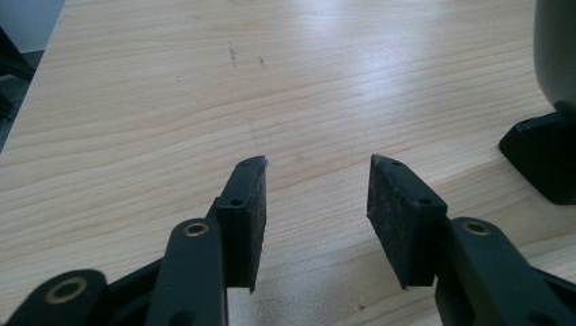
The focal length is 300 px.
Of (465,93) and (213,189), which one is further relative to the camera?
(465,93)

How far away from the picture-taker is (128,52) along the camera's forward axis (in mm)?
245

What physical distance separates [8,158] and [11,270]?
0.256 ft

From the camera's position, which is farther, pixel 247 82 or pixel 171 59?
pixel 171 59

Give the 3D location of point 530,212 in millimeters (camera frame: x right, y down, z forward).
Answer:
(119, 24, 143)

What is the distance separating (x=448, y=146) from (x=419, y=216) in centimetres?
12.0

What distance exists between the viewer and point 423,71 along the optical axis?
0.720ft

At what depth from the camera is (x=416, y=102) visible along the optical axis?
0.197 meters

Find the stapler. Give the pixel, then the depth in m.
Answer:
(544, 163), 0.144 m

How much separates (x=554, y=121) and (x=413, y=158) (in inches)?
2.94

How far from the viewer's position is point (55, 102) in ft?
0.674

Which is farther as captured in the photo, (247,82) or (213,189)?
(247,82)

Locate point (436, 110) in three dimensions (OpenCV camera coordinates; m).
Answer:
(0.096, -0.034, 0.191)

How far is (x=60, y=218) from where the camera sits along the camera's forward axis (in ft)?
0.489

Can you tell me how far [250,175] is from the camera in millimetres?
89

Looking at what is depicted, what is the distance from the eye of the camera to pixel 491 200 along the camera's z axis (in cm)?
14.8

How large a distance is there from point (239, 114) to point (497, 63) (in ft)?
0.654

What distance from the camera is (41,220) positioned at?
14.8cm
